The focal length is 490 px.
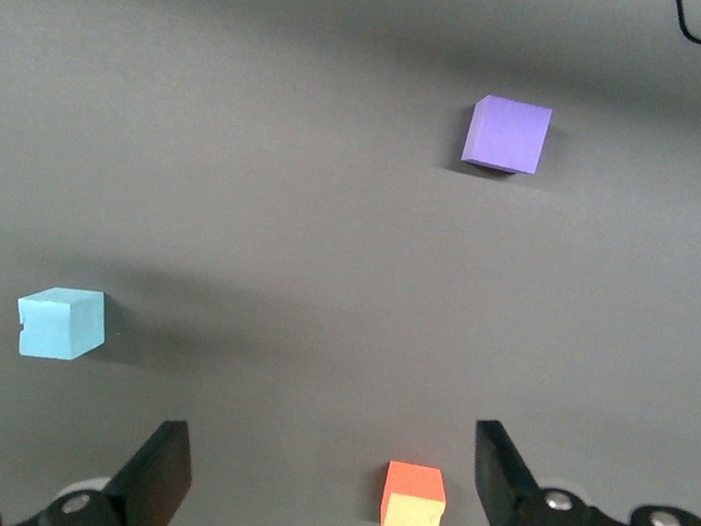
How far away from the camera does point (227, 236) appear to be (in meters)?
0.544

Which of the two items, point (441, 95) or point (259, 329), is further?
point (259, 329)

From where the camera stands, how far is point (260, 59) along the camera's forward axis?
20.09 inches

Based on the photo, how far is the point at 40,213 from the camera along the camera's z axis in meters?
0.554

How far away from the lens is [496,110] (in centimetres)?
44.9

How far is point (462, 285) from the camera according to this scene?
0.537 metres

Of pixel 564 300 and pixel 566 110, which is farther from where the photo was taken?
pixel 564 300

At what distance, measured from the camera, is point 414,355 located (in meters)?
0.553

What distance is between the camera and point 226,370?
57.1 cm

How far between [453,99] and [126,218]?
1.247 feet

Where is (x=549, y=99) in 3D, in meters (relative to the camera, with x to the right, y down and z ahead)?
(0.205, -0.169, 0.499)

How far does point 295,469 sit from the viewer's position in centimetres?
58.6

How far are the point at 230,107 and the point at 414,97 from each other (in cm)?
19.5

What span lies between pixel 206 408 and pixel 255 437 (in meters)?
0.068

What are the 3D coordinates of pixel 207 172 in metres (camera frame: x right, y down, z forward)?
(-0.156, -0.099, 0.534)

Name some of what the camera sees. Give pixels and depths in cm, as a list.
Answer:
- blue block (62, 323): 50.9 cm
- purple block (506, 135): 45.2 cm
- orange block (411, 505): 52.0 cm

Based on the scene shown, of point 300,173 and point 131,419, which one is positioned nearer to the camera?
point 300,173

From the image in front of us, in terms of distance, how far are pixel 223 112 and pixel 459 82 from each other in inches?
9.84
